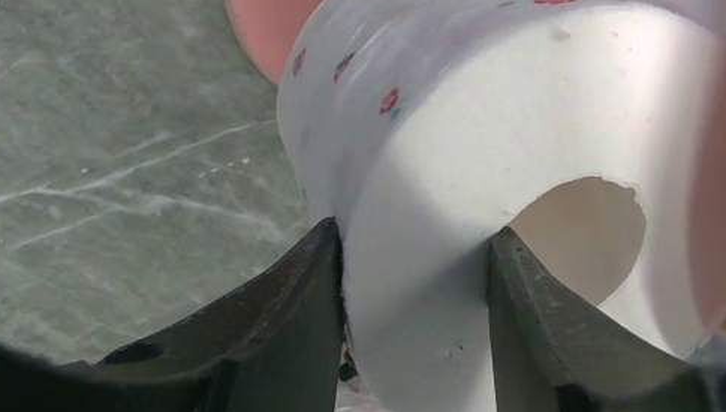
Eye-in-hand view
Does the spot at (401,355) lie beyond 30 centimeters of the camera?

nope

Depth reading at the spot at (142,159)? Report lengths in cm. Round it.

41 centimeters

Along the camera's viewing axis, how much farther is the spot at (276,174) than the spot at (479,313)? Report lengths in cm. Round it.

31 centimeters

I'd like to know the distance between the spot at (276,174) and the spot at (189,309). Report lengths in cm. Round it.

11 centimeters

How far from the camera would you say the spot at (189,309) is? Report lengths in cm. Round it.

47 centimeters

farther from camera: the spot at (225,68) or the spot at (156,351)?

the spot at (225,68)

